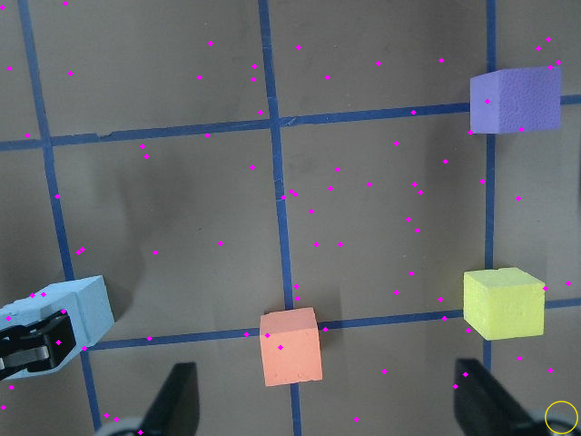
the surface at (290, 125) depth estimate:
45.6 cm
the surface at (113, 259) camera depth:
47.7 cm
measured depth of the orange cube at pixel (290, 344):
43.8 cm
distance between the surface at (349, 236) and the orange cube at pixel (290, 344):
13.6 cm
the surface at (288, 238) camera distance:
47.9 cm
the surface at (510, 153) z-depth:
47.0 cm
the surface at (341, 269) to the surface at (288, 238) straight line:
7.3 cm
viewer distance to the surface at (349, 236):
48.1 cm
